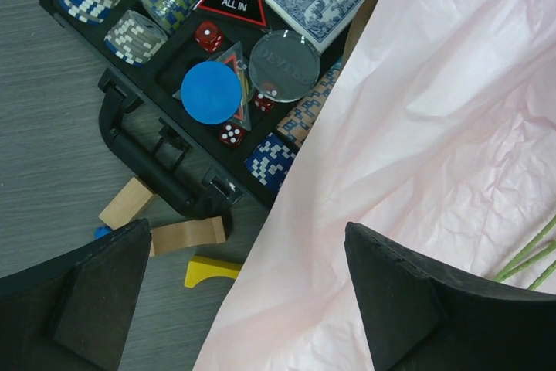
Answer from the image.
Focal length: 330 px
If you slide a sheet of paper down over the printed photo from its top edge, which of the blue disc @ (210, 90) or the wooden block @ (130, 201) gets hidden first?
The blue disc
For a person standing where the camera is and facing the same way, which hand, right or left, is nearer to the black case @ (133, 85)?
Left
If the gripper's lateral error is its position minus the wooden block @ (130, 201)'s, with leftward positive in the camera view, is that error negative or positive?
Negative
